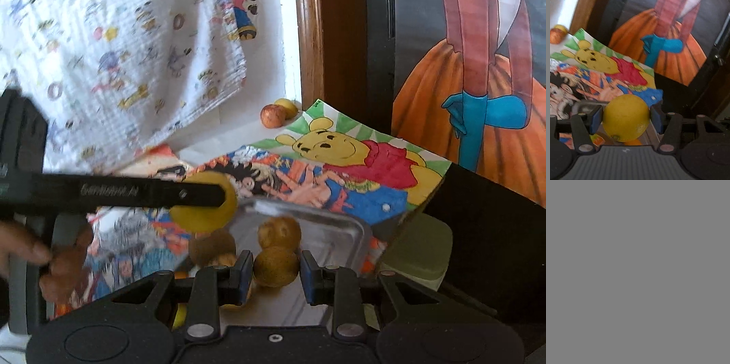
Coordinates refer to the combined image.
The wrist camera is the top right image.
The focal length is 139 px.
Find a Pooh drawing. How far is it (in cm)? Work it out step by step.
Position in the image: (610, 64)
Edge pixels: (578, 50), (655, 86)
Span in the image = sqrt((655 - 578)**2 + (86 - 50)**2) = 85 px
Physical span ~ 31.5 cm
Depth = focal length * physical span / span in the image = 139 * 31.5 / 85 = 51.5 cm
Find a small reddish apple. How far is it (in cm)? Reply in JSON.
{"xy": [555, 35], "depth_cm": 44.4}
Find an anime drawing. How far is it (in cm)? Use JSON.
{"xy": [550, 86], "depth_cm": 29.0}
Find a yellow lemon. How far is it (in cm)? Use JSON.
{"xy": [626, 117], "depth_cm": 12.2}
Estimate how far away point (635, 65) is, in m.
0.579
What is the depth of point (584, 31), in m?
0.556
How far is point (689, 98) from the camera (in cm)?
93.4
